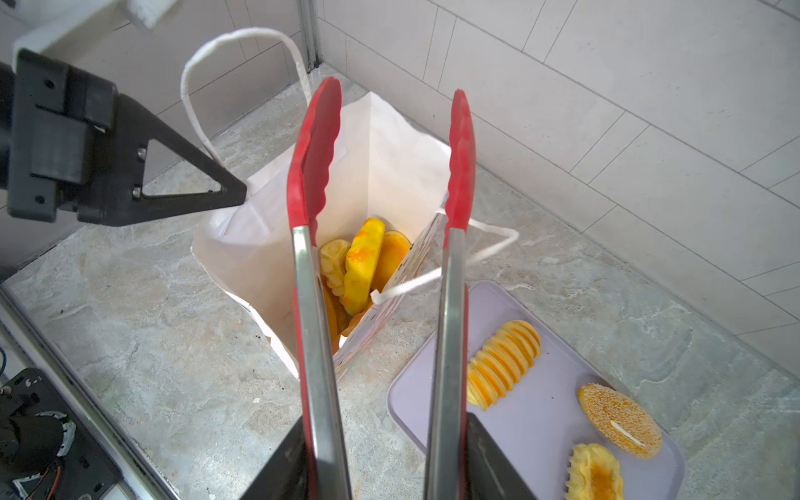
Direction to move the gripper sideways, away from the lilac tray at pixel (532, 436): left.
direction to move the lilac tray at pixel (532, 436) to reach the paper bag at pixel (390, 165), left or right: left
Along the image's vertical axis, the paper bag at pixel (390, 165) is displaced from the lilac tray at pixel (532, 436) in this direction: up.
